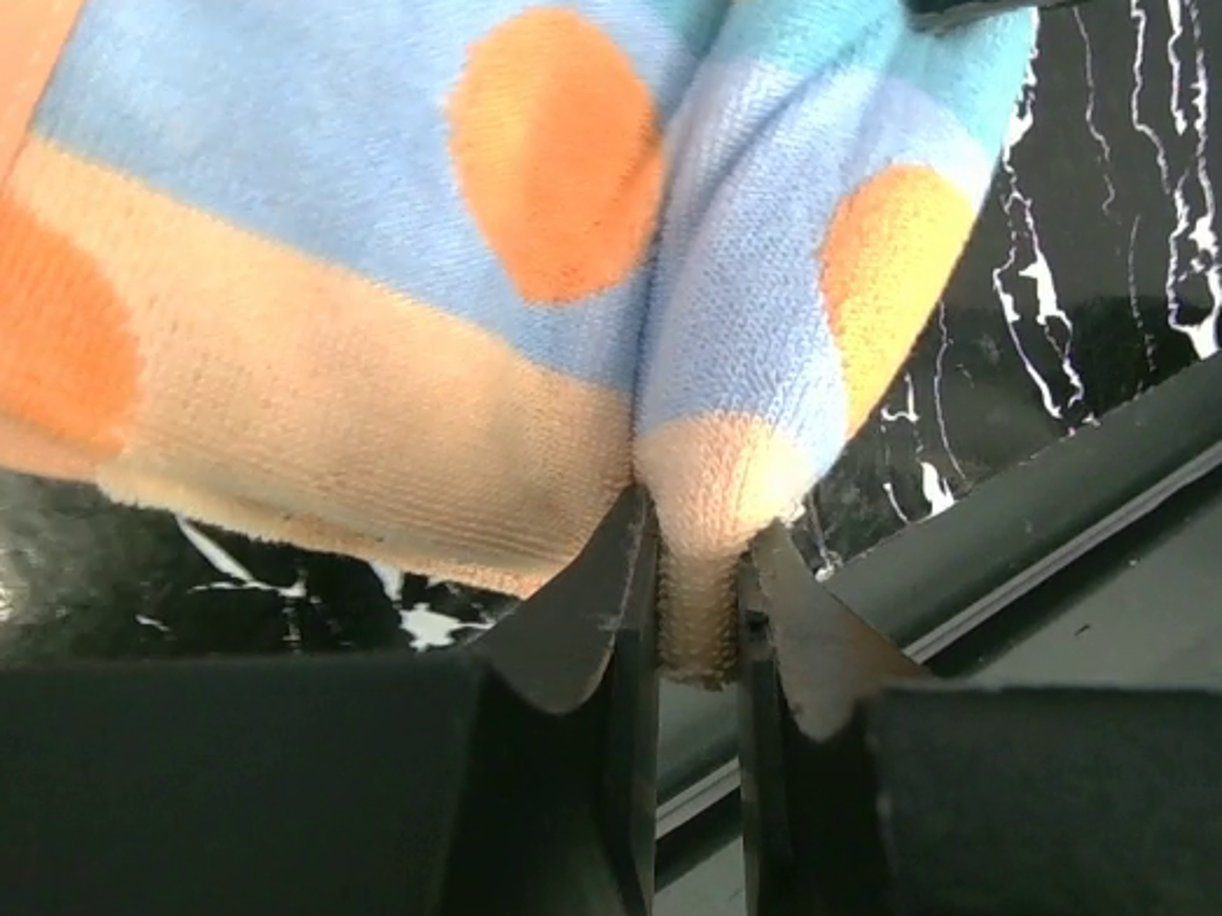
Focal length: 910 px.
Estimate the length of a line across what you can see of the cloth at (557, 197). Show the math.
Real size: about 12.9 cm
Edge pixels: (66, 46), (927, 312)
Apparent size = sqrt((927 - 66)^2 + (312 - 46)^2) = 901 px
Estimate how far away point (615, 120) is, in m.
0.160
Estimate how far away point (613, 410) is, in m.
0.158
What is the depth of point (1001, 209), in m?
0.211
